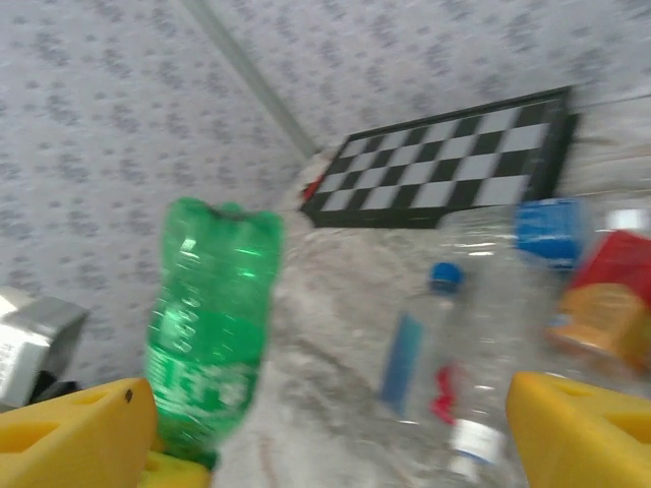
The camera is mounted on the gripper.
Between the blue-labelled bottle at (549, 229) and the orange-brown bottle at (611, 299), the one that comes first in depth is the orange-brown bottle.
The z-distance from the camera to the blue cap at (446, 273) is 37.6 cm.
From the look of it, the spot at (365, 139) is 65.4 cm from the camera.
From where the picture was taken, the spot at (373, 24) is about 56.3 cm away.
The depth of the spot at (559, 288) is 31.1 cm.
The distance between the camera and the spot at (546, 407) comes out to 7.8 cm.
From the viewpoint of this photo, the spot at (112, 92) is 63.7 cm away.
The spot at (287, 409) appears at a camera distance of 43.7 cm.
